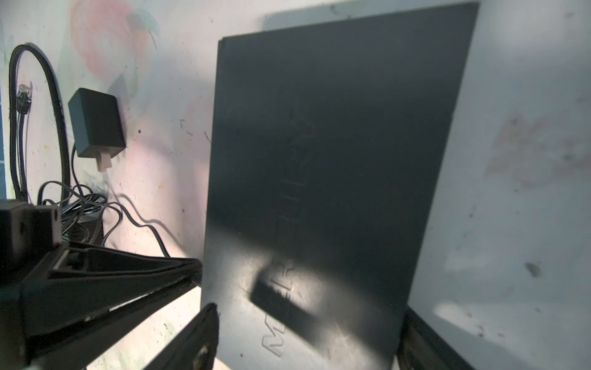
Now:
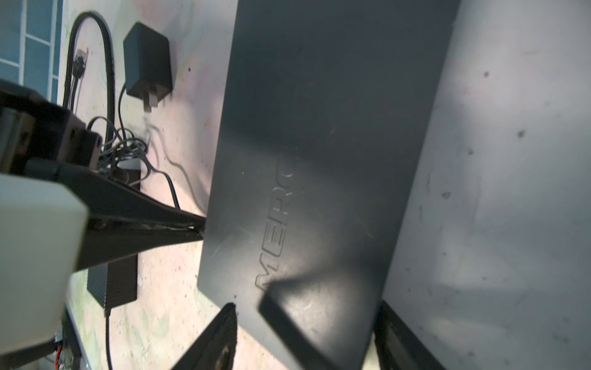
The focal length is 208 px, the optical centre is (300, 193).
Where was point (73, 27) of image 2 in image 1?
[12, 57]
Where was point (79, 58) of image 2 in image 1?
[23, 94]
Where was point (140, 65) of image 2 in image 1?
[88, 131]
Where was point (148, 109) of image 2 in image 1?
[102, 169]
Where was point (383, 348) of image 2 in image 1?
on the gripper
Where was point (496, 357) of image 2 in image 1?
out of view
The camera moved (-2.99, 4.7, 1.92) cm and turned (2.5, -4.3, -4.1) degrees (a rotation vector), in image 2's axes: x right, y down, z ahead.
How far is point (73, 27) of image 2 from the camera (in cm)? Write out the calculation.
Same point in image 1: (12, 57)
Lens distortion: small, but non-square pixels can throw off triangulation
Depth ≈ 35.9 cm
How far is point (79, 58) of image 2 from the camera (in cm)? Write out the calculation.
Same point in image 1: (23, 94)
Lens distortion: small, but non-square pixels can throw off triangulation
Depth ≈ 34.1 cm
